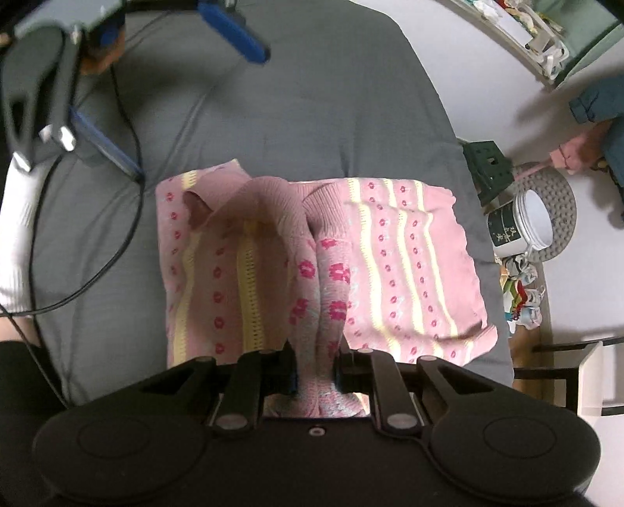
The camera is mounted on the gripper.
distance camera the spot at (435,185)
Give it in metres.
0.360 m

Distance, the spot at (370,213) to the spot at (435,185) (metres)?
0.144 m

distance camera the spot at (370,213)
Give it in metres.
0.283 m

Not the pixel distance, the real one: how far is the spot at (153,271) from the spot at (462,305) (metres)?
0.334 m

